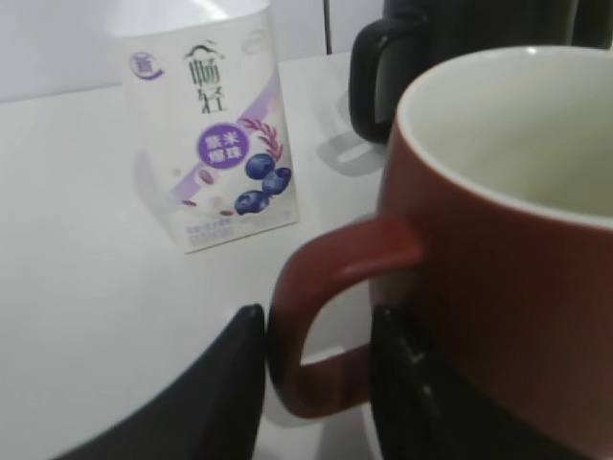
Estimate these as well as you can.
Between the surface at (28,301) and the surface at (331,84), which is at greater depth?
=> surface at (331,84)
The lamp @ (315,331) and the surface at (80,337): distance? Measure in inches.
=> not in frame
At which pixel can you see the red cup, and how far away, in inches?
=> (498,268), 3.6 inches
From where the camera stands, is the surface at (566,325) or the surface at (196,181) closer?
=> surface at (566,325)
